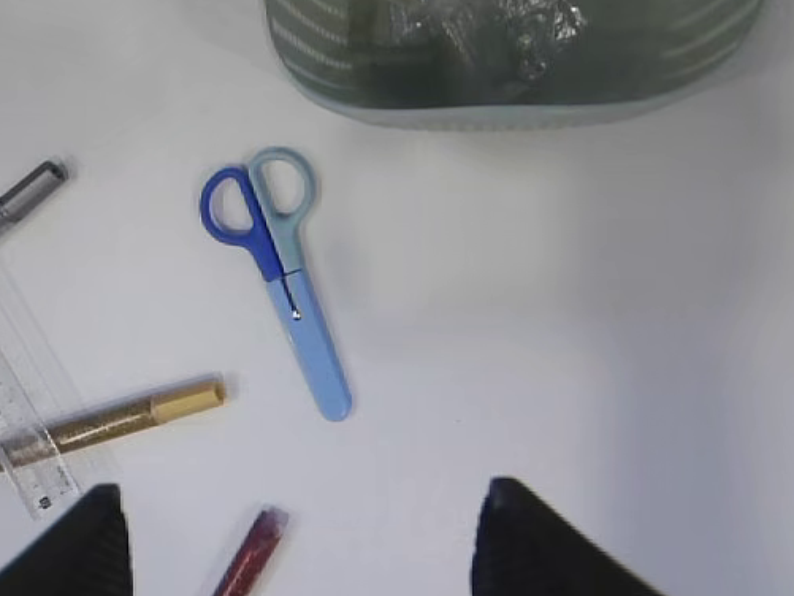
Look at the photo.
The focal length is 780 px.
Compared with the jaws, the crumpled plastic sheet at pixel (476, 21) is off to the right.
The range from the camera to the crumpled plastic sheet at pixel (476, 21) is 30.5 cm.
In the end effector's frame, the crumpled plastic sheet at pixel (476, 21)'s up/down displacement from the approach line is 6.0 cm up.
